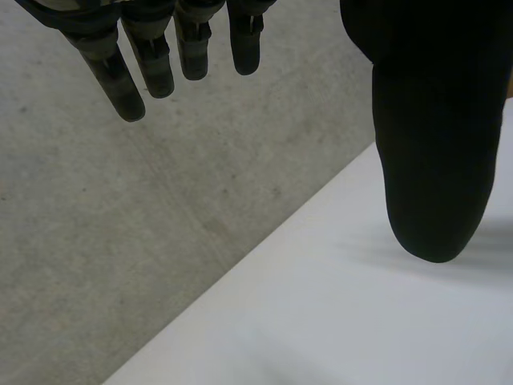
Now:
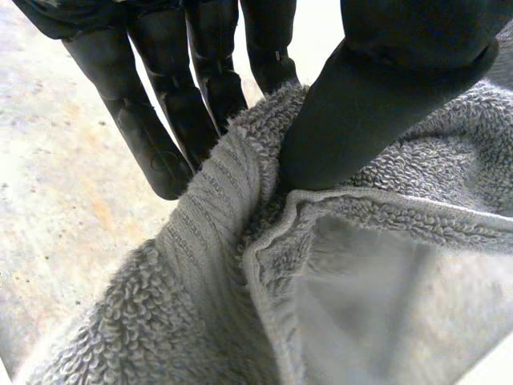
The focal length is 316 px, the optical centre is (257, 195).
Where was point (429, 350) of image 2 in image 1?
[221, 241]
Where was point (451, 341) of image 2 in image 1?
[239, 232]
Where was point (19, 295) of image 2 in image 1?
out of view
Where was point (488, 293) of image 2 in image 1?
[271, 194]
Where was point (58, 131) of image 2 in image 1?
out of view
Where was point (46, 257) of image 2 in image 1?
out of view
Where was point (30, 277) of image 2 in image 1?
out of view
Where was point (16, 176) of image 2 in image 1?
out of view
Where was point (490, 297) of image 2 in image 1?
[272, 197]
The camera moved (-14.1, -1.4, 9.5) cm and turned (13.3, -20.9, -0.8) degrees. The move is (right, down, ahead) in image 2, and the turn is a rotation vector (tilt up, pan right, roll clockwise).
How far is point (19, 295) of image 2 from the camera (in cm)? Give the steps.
Match in image 1: out of view, so can't triangulate
Depth by eye ≈ 50.4 cm
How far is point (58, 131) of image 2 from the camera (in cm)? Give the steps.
Match in image 1: out of view, so can't triangulate
Depth by eye ≈ 59.1 cm
